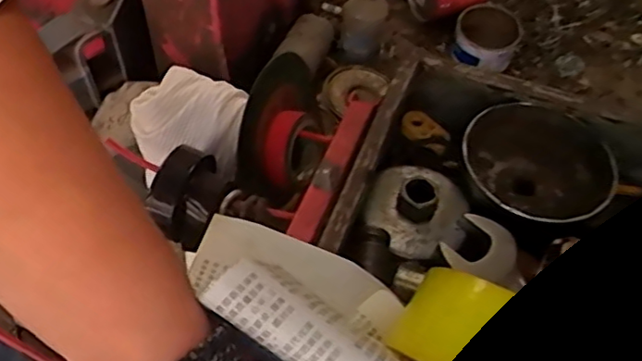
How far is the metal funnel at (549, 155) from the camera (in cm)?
37.7
